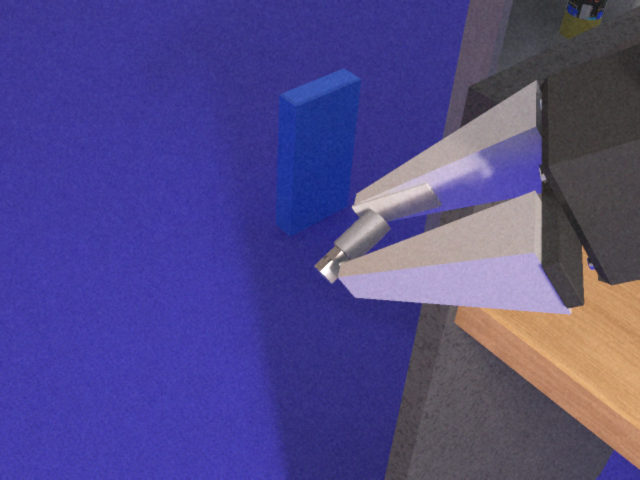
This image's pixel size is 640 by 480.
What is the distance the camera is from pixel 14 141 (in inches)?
75.61

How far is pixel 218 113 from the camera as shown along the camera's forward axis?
2063 millimetres

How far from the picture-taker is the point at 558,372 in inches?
17.36

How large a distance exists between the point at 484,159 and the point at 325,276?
7.5 cm

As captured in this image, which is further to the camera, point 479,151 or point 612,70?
point 479,151

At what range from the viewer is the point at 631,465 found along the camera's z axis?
134.4cm

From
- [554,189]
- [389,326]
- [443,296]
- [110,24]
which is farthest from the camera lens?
[110,24]

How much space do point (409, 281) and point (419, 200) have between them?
45 millimetres

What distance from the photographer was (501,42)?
1.101 meters

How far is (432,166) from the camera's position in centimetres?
29.8

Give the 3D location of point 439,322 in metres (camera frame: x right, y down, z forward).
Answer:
(0.075, 0.052, 0.490)

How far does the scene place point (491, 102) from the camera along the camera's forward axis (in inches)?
15.05

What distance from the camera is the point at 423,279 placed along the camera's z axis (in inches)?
10.63

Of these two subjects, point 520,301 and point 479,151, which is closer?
point 520,301

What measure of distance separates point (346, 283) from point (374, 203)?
0.038 meters

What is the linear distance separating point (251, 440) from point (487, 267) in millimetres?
1150

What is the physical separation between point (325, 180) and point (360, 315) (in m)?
0.314

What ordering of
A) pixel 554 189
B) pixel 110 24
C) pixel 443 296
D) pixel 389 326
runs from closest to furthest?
pixel 554 189, pixel 443 296, pixel 389 326, pixel 110 24

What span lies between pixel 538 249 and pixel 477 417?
43.8 centimetres

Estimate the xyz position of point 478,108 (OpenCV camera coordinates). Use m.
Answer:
(0.079, -0.066, 0.390)

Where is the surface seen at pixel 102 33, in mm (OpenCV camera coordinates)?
(-650, -618, 2341)

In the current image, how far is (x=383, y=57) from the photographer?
2333mm
